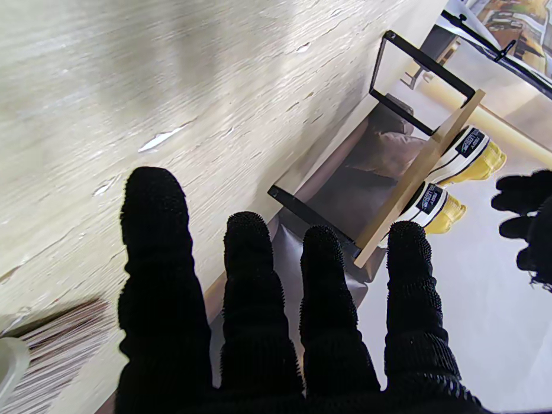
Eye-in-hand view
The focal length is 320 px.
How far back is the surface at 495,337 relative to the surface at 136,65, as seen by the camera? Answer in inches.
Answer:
17.1 in more distance.
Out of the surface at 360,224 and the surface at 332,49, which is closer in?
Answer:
It looks like the surface at 332,49 is nearer.
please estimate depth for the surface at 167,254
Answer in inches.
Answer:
Around 3.2 in.
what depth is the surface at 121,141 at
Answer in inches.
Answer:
Approximately 6.4 in.
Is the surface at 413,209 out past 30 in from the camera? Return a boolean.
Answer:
False
